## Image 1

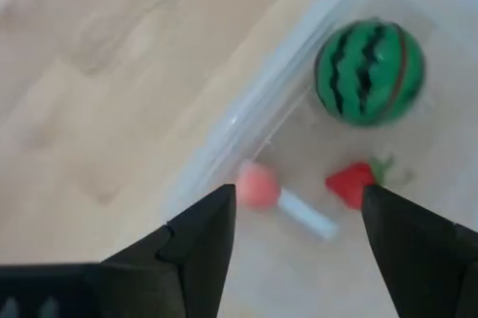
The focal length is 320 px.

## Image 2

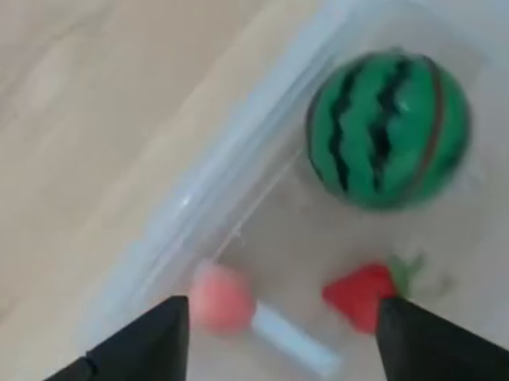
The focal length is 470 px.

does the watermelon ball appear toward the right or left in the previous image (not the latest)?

right

